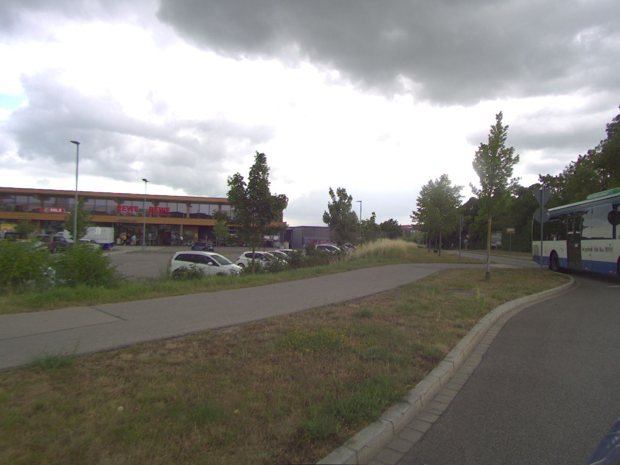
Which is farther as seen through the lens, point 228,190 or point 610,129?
point 610,129

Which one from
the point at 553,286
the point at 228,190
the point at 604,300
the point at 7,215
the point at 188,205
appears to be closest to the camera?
the point at 604,300

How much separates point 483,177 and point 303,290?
7160 millimetres

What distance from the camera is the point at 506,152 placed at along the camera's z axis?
1184cm

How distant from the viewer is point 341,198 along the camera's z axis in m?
31.9

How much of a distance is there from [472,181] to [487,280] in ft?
10.3

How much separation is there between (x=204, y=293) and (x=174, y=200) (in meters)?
63.7

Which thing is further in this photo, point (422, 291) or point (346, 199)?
point (346, 199)

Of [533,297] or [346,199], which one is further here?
[346,199]

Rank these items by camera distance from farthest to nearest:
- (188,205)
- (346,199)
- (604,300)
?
1. (188,205)
2. (346,199)
3. (604,300)

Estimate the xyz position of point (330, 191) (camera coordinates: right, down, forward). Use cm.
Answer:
(173, -336, 3237)

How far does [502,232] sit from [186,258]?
60.1m

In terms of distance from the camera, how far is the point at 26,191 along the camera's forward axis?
202 ft

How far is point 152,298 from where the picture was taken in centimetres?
804

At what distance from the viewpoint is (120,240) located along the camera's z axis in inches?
2427

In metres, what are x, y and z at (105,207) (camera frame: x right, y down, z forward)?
(-34.59, -4.03, 66.16)

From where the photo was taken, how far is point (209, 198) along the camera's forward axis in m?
66.9

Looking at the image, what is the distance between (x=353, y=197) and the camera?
3303 centimetres

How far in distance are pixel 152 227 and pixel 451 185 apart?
165ft

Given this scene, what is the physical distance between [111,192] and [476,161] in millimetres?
64323

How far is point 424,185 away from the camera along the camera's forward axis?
35371mm

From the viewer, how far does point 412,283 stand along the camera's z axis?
10703 millimetres

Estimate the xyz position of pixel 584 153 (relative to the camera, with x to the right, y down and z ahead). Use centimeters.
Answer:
(3777, -1040, 5149)
